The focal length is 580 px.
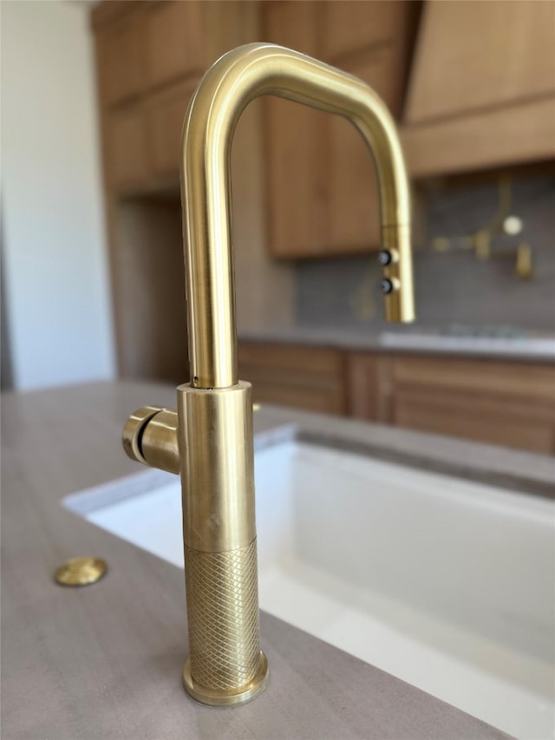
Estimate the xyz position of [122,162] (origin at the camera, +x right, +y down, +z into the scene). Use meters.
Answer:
(-0.67, -0.89, 2.48)

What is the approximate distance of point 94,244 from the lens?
99.7 inches

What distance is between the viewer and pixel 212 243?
0.26 m

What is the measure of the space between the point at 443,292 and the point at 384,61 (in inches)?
44.4

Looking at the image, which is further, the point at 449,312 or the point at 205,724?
the point at 449,312

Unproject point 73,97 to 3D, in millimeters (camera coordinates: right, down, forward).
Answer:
(-458, -610, 1290)

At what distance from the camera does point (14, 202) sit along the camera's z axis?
132 cm

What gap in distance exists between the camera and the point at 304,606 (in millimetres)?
620

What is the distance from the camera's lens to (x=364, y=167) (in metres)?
2.30

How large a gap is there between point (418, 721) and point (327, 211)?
2.36 meters

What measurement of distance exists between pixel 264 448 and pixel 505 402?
48.9 inches

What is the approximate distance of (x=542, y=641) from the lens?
21.0 inches

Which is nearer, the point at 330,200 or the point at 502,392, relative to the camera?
the point at 502,392

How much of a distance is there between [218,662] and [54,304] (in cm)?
176

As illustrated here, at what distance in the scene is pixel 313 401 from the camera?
2.32 metres

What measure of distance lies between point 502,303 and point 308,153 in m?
1.01

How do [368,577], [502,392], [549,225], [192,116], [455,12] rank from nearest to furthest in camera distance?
[192,116] → [455,12] → [368,577] → [502,392] → [549,225]

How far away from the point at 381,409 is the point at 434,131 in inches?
39.5

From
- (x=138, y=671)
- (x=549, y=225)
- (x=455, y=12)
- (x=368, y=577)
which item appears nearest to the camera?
(x=138, y=671)

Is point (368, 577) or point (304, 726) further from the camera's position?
point (368, 577)

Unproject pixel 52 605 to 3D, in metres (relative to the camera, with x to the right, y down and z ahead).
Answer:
(-0.16, 0.17, 0.41)

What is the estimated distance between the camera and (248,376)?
8.17ft

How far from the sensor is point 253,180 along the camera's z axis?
7.97 feet
